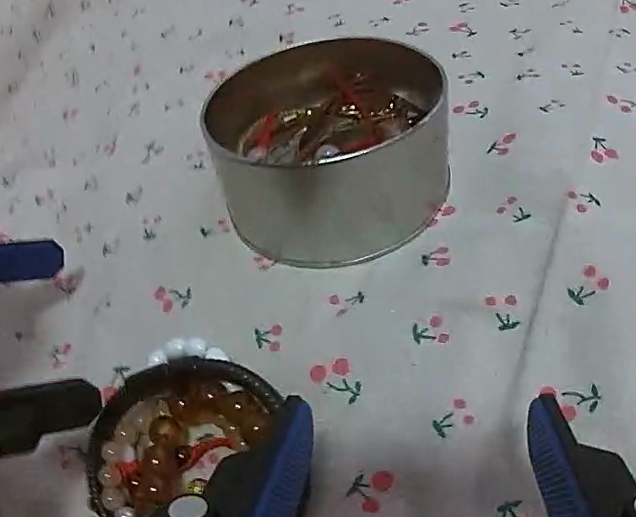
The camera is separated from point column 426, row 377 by 15.9 cm.
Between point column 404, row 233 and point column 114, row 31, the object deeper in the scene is point column 114, row 31.
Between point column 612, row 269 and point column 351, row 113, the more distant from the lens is point column 351, row 113.
